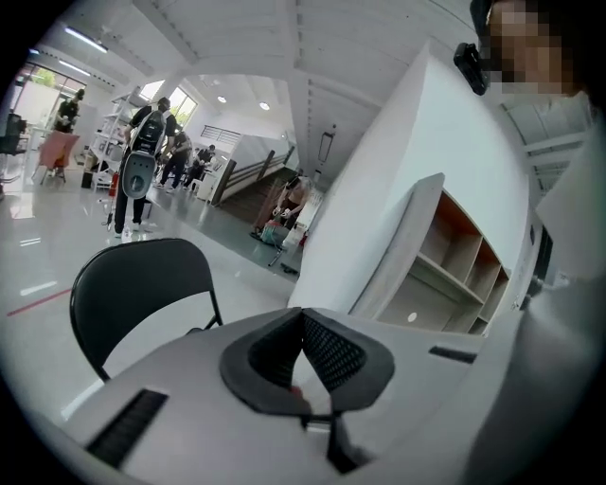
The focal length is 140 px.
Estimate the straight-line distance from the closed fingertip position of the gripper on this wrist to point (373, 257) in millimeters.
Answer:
437

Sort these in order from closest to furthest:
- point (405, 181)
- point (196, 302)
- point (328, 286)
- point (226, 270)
point (405, 181)
point (328, 286)
point (196, 302)
point (226, 270)

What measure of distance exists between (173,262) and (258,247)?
6.613 feet

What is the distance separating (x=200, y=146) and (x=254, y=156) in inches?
76.56

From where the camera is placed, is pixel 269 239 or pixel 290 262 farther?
pixel 269 239

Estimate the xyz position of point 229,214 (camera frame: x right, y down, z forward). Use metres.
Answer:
(-1.846, -0.634, 3.410)

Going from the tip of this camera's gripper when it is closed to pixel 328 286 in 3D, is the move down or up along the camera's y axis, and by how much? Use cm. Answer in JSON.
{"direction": "down", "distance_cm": 17.2}

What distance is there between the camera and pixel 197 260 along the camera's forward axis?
0.403m

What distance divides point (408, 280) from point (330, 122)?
2.892 meters

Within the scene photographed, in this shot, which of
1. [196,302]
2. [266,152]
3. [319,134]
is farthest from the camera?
[266,152]

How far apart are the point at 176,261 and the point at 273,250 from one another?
216.0 cm

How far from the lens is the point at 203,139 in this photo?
11.966 feet

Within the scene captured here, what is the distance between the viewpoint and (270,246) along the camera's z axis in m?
2.618

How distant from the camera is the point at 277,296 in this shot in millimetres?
1682

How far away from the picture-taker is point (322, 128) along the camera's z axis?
2.463 m

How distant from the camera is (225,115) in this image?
11.355 ft

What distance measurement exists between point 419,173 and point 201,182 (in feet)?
14.816

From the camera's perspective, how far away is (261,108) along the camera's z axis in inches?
135.66

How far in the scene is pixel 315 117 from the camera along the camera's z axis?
2.231m

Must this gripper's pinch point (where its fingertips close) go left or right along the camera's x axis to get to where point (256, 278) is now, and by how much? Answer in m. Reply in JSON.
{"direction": "left", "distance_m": 0.567}

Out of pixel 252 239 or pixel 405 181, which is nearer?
pixel 405 181

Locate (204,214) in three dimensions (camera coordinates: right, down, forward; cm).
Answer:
(-192.2, -48.6, 247.6)

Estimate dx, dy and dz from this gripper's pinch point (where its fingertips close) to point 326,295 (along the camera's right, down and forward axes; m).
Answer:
(0.105, 0.203, 0.511)

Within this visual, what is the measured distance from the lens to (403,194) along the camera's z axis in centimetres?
43.8

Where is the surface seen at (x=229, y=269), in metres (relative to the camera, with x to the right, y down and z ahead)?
(-0.914, 0.386, 1.681)

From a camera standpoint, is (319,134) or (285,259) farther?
(319,134)

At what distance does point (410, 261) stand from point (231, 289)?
1.628 m
